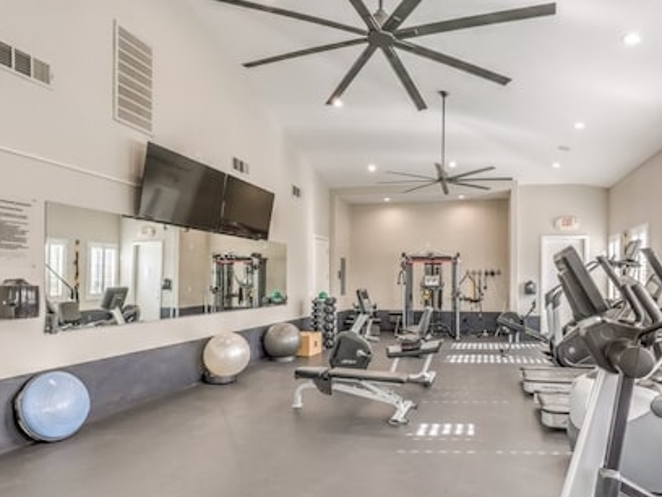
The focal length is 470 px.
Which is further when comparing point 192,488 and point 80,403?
point 80,403

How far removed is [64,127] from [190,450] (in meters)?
2.89

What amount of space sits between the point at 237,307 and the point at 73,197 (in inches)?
118

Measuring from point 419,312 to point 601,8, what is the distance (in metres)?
8.72

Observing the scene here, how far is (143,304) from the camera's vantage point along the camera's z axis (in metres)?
5.26

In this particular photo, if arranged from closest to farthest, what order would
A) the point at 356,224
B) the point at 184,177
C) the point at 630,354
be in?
1. the point at 630,354
2. the point at 184,177
3. the point at 356,224

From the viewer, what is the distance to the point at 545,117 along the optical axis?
20.8ft

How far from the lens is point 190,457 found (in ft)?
11.7

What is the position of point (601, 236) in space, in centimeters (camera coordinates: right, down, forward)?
(589, -27, 962)

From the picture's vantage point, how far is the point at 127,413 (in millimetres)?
4769

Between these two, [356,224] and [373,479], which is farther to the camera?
[356,224]

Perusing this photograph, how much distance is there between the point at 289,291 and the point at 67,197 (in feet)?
14.9

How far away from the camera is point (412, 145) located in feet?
27.7

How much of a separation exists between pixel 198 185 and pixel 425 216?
7256 mm

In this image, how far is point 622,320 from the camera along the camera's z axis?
216 cm

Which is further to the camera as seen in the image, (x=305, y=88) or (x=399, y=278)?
(x=399, y=278)

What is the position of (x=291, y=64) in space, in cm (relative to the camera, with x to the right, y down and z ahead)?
(-47, -238, 636)

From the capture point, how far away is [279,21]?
554 cm

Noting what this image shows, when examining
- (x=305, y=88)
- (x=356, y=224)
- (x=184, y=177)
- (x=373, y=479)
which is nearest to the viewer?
(x=373, y=479)

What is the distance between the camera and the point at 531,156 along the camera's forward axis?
8.24 m

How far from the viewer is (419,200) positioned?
1190 cm

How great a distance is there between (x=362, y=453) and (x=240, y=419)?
145cm

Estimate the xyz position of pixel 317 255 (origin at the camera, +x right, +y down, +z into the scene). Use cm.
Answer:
(-24, 17, 1010)
